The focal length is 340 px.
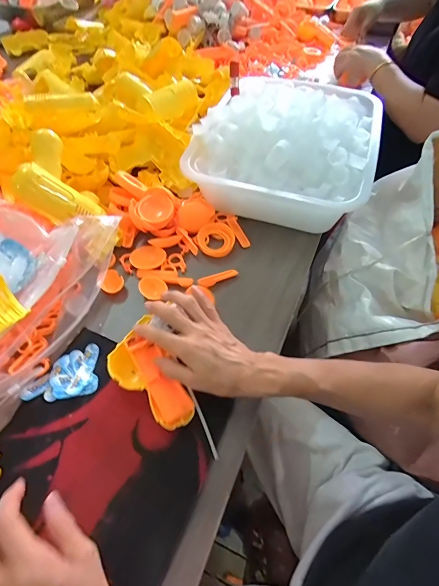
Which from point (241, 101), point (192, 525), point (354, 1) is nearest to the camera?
point (192, 525)

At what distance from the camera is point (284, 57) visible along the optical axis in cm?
92.1

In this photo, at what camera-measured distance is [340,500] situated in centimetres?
42.9

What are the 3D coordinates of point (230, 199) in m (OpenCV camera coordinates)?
(0.018, -0.152, 0.554)

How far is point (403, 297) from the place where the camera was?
0.556 m

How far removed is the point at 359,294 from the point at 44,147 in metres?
0.529

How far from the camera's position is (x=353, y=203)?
48.2 cm

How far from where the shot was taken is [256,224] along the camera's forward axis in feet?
1.889

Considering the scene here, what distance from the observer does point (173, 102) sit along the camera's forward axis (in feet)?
2.212

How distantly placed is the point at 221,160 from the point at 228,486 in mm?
478

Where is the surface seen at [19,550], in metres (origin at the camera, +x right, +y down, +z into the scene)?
(-0.147, 0.189, 0.249)

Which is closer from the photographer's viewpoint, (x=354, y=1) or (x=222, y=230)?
(x=222, y=230)

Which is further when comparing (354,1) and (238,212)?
(354,1)

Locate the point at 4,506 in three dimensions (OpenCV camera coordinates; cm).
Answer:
(-17.2, 17.1, 27.2)

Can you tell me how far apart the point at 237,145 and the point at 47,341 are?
0.413 metres

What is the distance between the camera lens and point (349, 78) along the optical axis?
863 millimetres

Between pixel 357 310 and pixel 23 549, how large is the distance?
1.558 ft

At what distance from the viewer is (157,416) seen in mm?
376

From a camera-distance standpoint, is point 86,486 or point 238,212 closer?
point 86,486

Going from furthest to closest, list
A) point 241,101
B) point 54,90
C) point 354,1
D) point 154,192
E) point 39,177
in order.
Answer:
1. point 354,1
2. point 54,90
3. point 241,101
4. point 154,192
5. point 39,177

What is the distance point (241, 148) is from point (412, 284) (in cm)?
35.3

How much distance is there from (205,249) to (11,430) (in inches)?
13.59

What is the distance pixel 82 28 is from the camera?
3.242ft
